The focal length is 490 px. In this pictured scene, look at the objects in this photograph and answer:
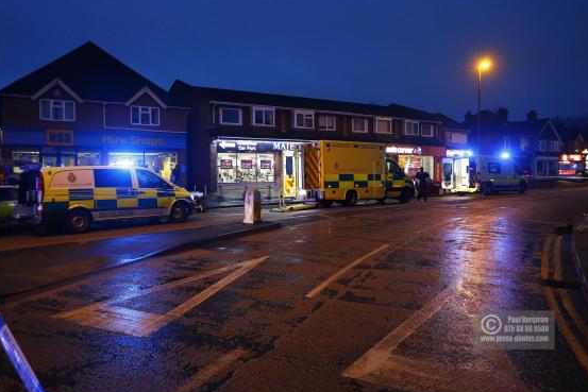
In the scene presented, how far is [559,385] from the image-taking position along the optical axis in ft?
13.0

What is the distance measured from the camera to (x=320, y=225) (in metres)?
14.6

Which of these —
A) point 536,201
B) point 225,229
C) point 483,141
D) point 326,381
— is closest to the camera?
point 326,381

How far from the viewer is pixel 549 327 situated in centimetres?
544

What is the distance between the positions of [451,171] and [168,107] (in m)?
25.8

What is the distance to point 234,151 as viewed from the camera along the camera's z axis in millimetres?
33544

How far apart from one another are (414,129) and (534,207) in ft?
87.7

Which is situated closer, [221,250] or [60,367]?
[60,367]

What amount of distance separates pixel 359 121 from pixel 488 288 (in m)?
36.2

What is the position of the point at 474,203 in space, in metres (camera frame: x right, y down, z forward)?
(8.48, 0.35, 23.10)

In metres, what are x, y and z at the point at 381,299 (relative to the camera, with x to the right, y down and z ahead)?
(1.15, 1.36, 6.55)

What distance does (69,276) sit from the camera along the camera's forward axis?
787 cm

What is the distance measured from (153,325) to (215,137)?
1086 inches

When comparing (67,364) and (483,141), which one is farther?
(483,141)

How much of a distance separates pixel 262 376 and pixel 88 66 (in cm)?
3431

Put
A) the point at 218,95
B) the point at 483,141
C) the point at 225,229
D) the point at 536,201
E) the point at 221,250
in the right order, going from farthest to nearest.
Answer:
the point at 483,141
the point at 218,95
the point at 536,201
the point at 225,229
the point at 221,250

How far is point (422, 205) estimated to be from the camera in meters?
22.1

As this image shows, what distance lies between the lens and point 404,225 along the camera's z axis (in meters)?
14.3

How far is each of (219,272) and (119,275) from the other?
1611mm

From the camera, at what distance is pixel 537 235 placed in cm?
1273

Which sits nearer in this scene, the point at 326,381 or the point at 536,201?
the point at 326,381

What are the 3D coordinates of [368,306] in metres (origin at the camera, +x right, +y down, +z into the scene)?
(0.93, 1.39, 6.21)

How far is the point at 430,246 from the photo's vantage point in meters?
10.6
